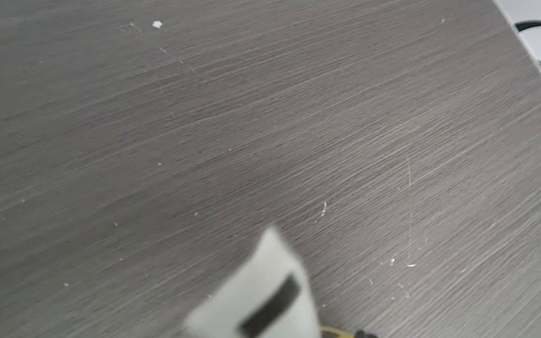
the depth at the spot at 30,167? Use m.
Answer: 0.260m
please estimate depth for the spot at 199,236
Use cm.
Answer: 25.7cm
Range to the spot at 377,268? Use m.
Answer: 0.264m
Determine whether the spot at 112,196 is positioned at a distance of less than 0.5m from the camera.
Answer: yes
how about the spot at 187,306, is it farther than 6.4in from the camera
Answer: yes
